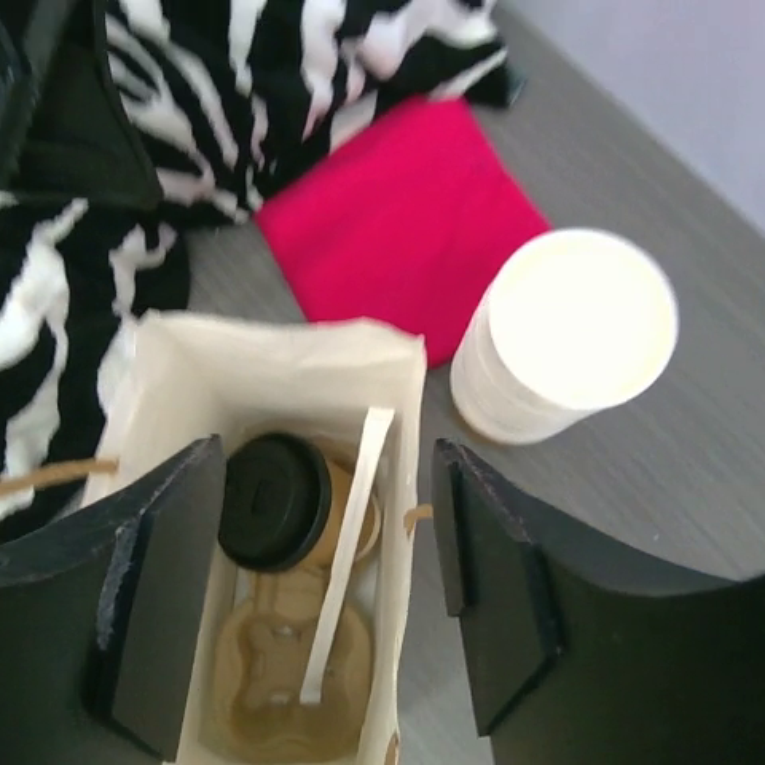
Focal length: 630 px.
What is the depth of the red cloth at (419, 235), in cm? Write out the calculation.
True size ~ 21.5 cm
Edge pixels: (306, 315), (506, 174)
Apparent size = sqrt((506 - 306)**2 + (315 - 174)**2) = 245 px
Depth = focal length * true size / apparent size = 630 * 21.5 / 245 = 55.3 cm
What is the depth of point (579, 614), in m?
0.062
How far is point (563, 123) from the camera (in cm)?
58.9
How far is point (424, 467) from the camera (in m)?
0.501
